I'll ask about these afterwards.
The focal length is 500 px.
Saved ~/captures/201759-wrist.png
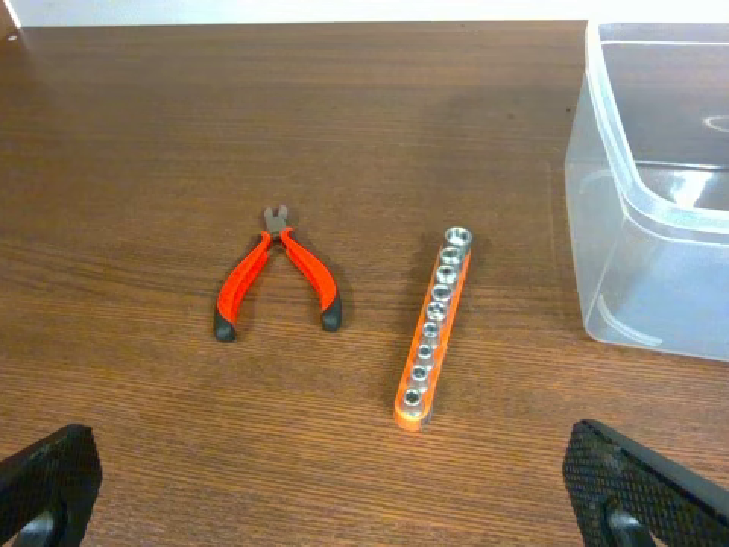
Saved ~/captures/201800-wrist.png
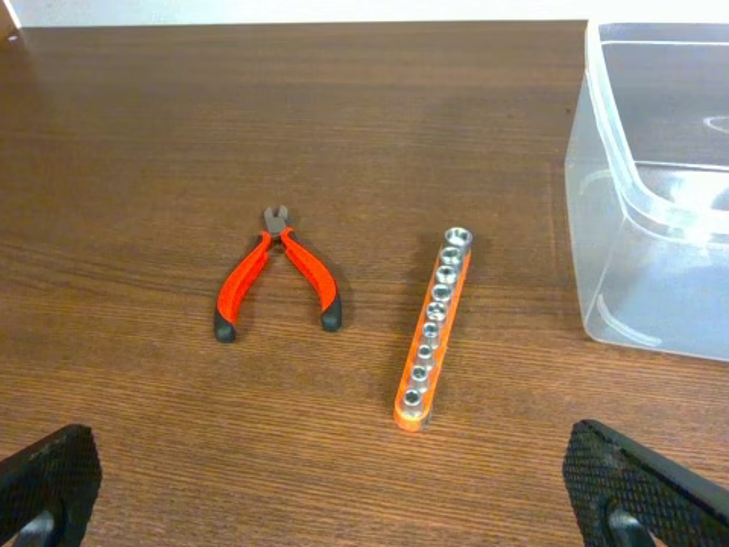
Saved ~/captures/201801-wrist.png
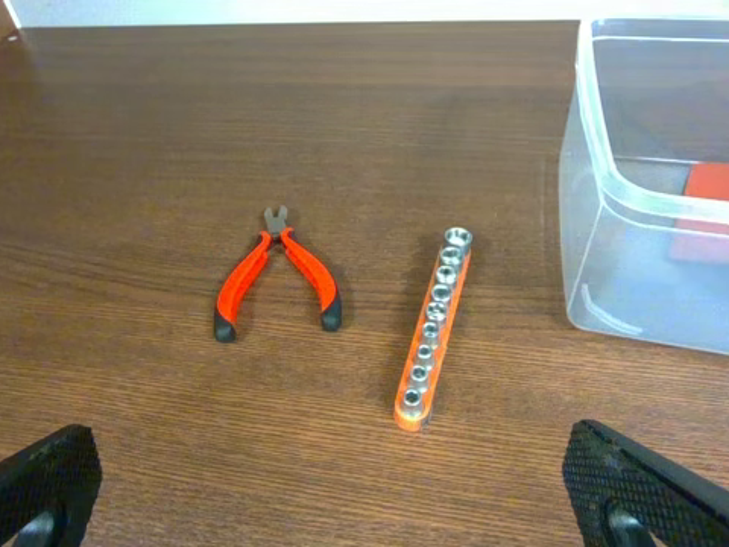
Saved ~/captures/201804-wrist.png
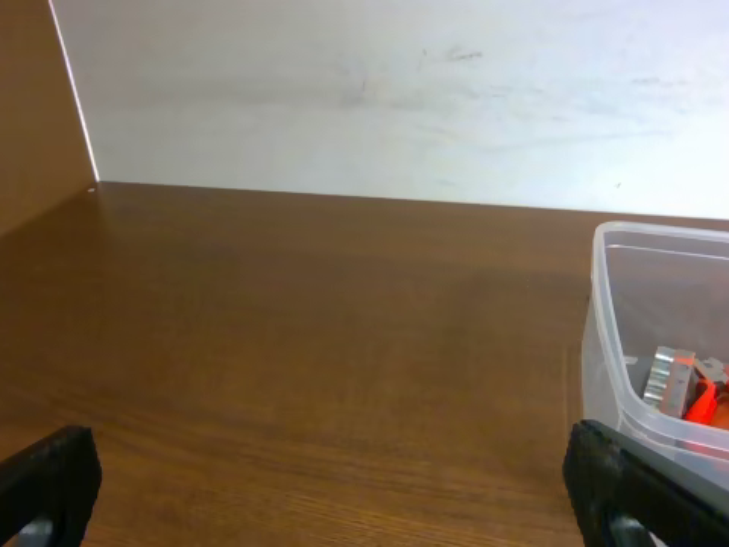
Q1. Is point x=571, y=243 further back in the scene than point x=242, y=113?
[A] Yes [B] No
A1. B

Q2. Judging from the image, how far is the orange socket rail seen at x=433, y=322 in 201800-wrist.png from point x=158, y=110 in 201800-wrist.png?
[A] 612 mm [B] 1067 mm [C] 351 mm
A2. C

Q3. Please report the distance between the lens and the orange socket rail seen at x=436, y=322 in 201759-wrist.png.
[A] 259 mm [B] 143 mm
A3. A

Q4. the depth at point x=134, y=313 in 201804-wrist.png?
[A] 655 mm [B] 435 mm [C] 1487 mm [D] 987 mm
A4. B

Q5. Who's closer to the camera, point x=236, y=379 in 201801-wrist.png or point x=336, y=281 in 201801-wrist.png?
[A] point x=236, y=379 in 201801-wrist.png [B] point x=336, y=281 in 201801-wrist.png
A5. A

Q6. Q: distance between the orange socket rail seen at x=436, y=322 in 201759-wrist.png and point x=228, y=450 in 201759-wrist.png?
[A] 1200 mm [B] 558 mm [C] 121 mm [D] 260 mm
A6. C

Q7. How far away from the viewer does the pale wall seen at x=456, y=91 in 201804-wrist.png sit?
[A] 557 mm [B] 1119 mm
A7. A

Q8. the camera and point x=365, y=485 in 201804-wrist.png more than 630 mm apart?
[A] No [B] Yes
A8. A

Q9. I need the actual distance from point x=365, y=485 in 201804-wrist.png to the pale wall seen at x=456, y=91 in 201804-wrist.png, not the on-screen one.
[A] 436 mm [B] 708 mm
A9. A

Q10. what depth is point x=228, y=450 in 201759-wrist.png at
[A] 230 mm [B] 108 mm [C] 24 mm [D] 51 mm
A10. A

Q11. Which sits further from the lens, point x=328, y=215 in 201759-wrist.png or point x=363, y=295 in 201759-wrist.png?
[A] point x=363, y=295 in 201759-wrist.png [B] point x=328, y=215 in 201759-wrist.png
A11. B

